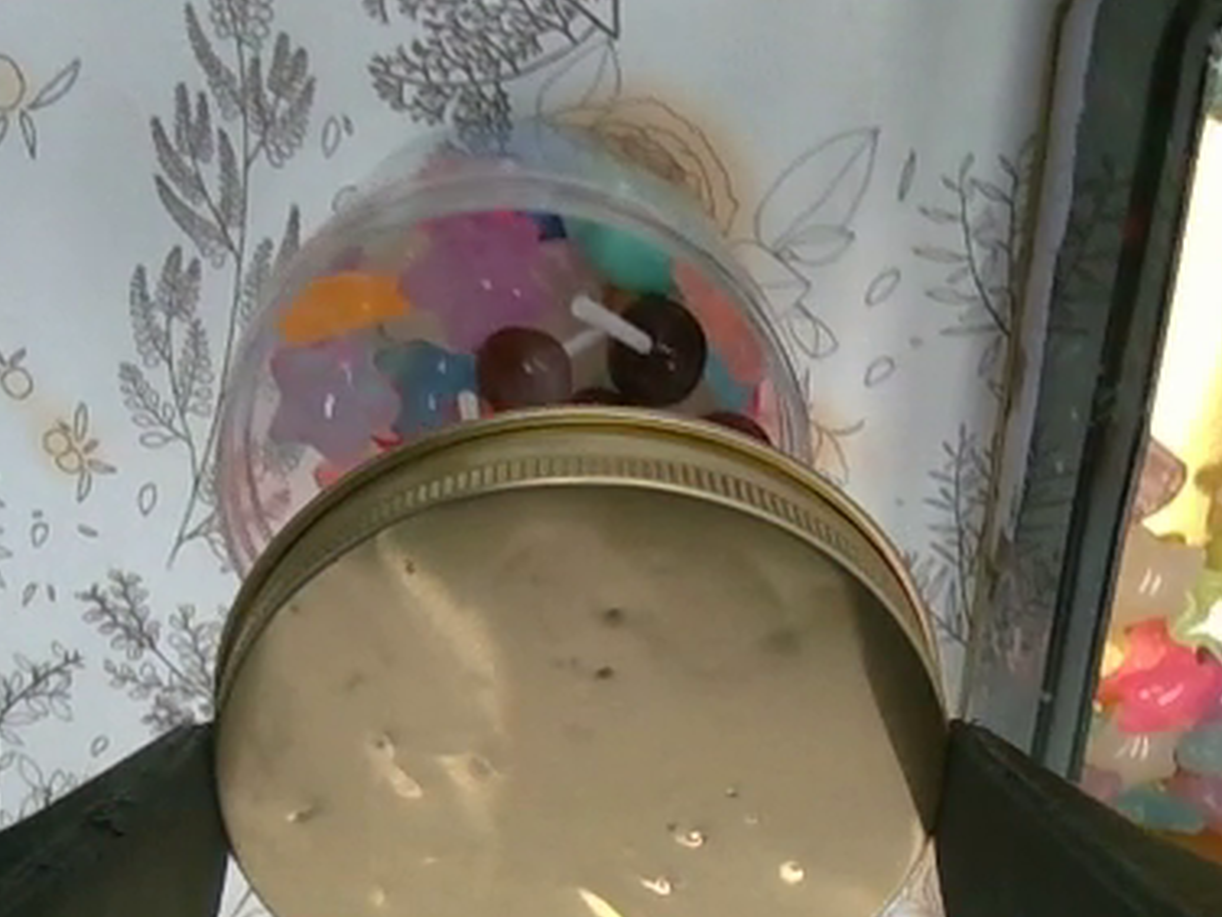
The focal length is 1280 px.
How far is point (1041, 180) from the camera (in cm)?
21.2
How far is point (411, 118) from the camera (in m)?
0.21
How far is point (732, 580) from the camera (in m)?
0.12
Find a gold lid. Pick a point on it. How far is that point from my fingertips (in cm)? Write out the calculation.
Where the fingertips would meet: at (587, 754), depth ≈ 14.9 cm
Gold lid: at (580, 704), depth ≈ 13.2 cm
Ahead = object depth - fingertip depth = 13.2 - 14.9 = -1.7 cm
Right of the fingertips ≈ -0.1 cm
Down from the fingertips ≈ -0.7 cm
Total distance = sqrt(ahead^2 + right^2 + down^2) = sqrt((-1.7)^2 + (-0.1)^2 + (-0.7)^2) = 1.8 cm
